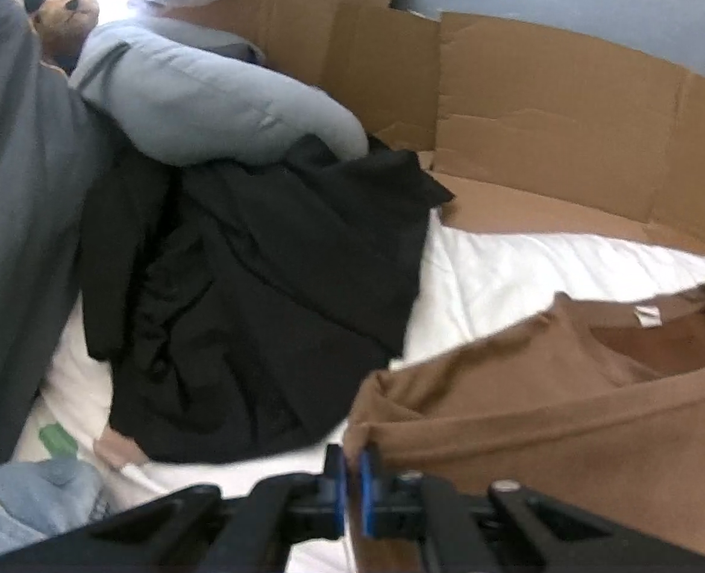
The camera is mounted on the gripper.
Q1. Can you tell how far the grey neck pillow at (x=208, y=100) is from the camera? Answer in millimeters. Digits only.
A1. 281

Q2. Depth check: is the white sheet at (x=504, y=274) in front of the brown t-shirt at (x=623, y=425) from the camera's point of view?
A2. no

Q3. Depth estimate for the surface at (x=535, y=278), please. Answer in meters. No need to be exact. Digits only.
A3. 0.36

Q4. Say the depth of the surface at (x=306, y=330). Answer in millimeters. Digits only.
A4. 268

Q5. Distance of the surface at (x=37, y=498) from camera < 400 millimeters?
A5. yes

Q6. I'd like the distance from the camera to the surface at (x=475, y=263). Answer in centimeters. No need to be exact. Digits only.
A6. 37

